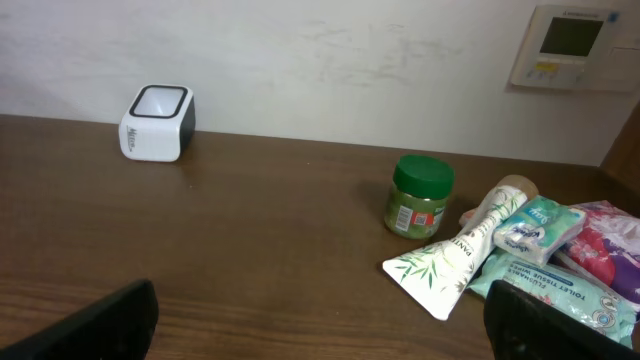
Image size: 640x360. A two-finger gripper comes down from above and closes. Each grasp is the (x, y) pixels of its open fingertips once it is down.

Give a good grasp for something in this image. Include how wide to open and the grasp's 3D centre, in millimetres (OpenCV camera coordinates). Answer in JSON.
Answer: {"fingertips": [[384, 180], [457, 199]], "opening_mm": 87, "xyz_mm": [123, 13, 388]}

